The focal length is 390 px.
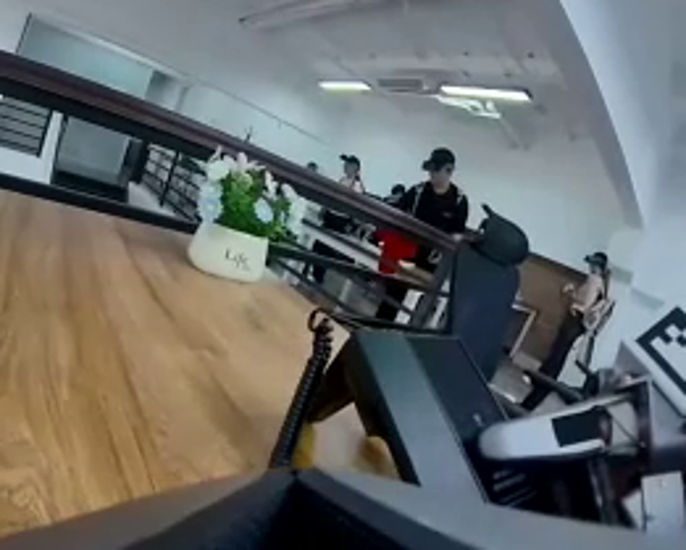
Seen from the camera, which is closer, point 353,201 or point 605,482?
point 605,482

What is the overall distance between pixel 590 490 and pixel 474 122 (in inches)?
221.91

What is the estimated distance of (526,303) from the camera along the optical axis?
469.1cm

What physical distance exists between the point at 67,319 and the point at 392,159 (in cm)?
550.3

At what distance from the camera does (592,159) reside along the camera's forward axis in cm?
457.2

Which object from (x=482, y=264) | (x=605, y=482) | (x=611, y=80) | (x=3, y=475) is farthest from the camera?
(x=611, y=80)

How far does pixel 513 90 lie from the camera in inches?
154.26

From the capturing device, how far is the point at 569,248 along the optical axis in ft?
15.291

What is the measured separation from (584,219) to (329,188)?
4.670 meters

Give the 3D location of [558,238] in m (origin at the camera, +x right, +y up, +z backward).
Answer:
(2.661, 0.437, -4.712)

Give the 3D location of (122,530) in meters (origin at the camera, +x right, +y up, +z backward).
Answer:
(-0.043, -0.053, -0.066)

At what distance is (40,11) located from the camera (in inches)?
126.92

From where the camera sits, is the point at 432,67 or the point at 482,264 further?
the point at 432,67

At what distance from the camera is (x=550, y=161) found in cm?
480.3

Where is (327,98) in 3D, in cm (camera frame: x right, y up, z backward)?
(-19.0, 269.4, -577.0)

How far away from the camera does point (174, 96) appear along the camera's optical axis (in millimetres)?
4933

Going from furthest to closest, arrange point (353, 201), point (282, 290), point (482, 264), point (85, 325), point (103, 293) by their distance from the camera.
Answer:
point (482, 264) → point (353, 201) → point (282, 290) → point (103, 293) → point (85, 325)

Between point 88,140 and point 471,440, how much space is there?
4974mm

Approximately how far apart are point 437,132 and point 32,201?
5418 millimetres

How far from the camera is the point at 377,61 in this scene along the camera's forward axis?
4.774m

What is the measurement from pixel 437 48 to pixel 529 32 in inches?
48.57

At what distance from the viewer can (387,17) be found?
3967 mm

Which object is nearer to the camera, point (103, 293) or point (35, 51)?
point (103, 293)
